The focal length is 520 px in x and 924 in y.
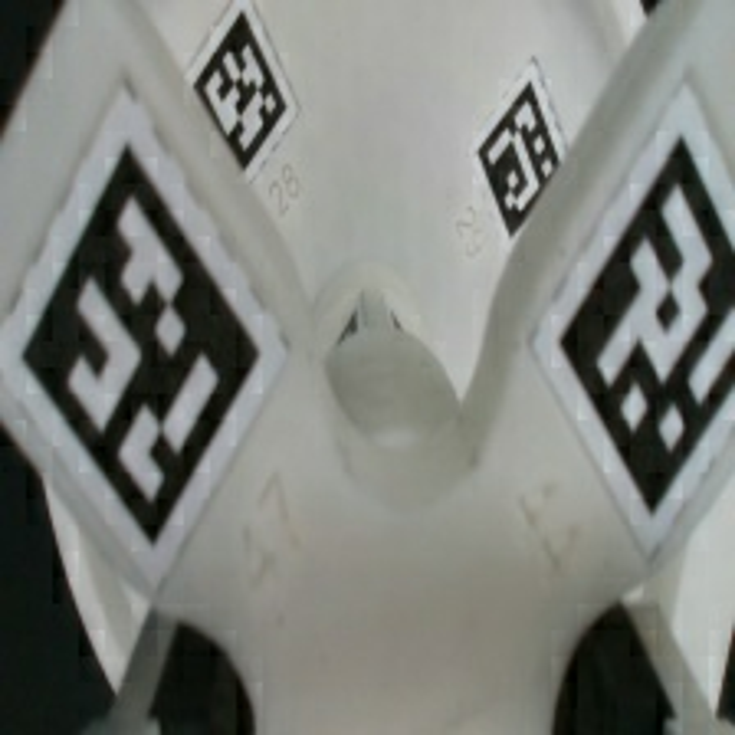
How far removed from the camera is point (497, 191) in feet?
0.48

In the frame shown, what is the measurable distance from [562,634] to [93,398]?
0.06 meters

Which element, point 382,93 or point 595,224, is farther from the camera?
point 382,93

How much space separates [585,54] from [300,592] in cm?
14.5

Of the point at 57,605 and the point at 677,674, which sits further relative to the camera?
the point at 57,605

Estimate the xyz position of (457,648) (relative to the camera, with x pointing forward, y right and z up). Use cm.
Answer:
(6.3, 1.0, -1.9)

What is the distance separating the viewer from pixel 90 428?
0.05 meters

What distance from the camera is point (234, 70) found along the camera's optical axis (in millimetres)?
142

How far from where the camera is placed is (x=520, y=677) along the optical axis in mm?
64

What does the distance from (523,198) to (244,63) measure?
0.263 feet

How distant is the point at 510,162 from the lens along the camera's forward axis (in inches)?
5.93

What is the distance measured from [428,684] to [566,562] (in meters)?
0.02

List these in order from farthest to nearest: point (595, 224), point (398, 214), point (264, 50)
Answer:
point (398, 214) → point (264, 50) → point (595, 224)

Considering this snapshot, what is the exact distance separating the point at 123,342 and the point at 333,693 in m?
0.03

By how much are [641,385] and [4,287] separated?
0.213 feet

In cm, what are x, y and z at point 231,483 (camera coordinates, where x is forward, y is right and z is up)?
(5.7, -1.6, -0.8)

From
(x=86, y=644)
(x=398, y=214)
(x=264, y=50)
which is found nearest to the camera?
(x=264, y=50)

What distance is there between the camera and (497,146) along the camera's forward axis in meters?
0.16

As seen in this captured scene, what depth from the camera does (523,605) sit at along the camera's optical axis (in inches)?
2.42

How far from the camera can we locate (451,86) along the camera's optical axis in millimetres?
165

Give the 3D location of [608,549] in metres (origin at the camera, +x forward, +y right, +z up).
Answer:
(0.060, 0.027, -0.012)

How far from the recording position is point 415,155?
0.17 m

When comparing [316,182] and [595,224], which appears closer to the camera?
[595,224]
